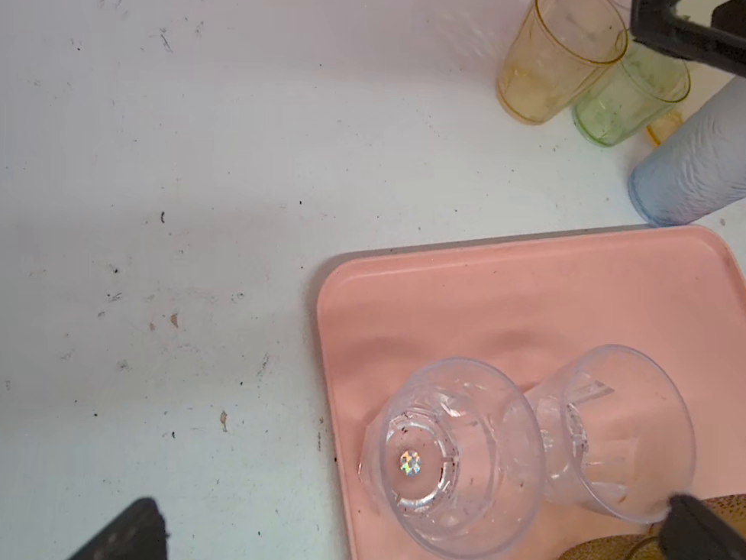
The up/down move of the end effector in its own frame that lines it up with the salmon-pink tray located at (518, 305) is 126 mm down.
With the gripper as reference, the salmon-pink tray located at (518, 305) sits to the right.
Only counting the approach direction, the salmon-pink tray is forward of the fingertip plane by 258 mm.
